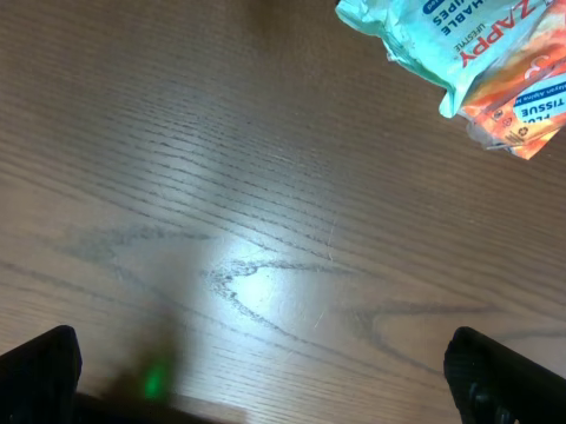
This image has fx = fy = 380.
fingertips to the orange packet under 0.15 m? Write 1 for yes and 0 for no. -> 0
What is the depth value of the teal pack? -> 0.172 m
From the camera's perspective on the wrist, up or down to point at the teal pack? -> up
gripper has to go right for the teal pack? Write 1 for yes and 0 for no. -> 1
